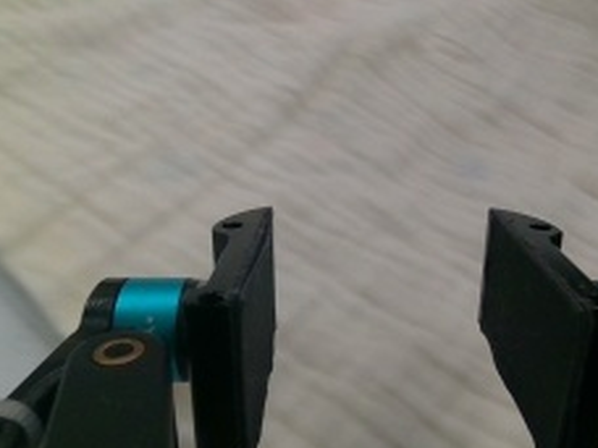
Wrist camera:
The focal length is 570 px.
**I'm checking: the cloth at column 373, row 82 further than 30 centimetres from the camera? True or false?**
False

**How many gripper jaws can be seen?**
Two jaws

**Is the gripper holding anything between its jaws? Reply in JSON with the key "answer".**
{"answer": "no"}

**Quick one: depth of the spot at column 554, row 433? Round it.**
7 centimetres from the camera.

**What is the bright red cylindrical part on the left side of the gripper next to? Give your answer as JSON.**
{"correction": "The cylindrical part is teal blue, not red.", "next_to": "the left black jaw"}

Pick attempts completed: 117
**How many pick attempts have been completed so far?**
So far, 117 pick attempts have been completed.

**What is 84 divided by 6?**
It is 14

